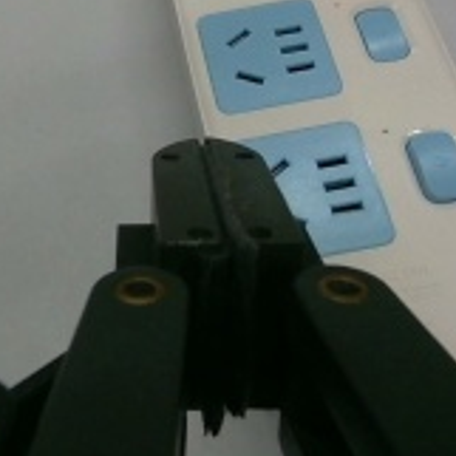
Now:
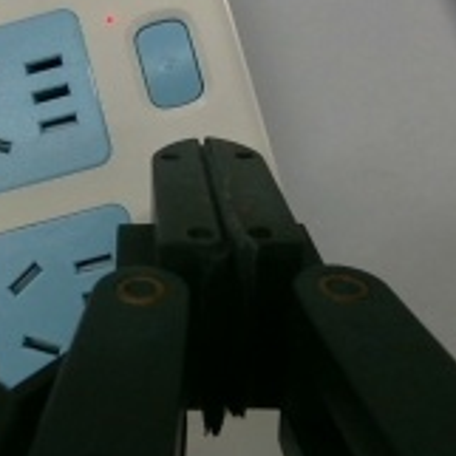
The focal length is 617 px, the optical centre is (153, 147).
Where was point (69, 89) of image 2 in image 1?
[308, 46]
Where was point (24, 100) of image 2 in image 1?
[273, 52]
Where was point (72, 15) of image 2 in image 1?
[308, 1]
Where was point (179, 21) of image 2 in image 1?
[388, 9]
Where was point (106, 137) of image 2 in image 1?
[337, 77]
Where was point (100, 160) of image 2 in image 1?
[335, 91]
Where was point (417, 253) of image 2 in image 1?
out of view
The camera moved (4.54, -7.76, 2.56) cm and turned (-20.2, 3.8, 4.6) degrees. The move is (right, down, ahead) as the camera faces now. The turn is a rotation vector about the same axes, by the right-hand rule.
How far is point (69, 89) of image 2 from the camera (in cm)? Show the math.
In image 1: (308, 46)
Lens distortion: small
Without the rotation = (308, 46) rotated by (20.2, -3.8, -4.6) degrees = (264, -211)
Parallax in y = -211 - 89 = -300 px
Pixels from centre = -211 - 147 = -358 px
Depth = (focal length * move down - pixels from centre * move ahead) / parallax = (617 * (-7.76) - (-358) * 2.56) / (-300) = (-4787.92 - (-916.48)) / (-300) = -3871.44 / (-300) = 12.9 cm
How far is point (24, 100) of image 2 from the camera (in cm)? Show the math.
In image 1: (273, 52)
Lens distortion: small
Without the rotation = (273, 52) rotated by (20.2, -3.8, -4.6) degrees = (225, -201)
Parallax in y = -201 - 100 = -301 px
Pixels from centre = -201 - 147 = -348 px
Depth = (focal length * move down - pixels from centre * move ahead) / parallax = (617 * (-7.76) - (-348) * 2.56) / (-301) = (-4787.92 - (-890.88)) / (-301) = -3897.04 / (-301) = 12.9 cm
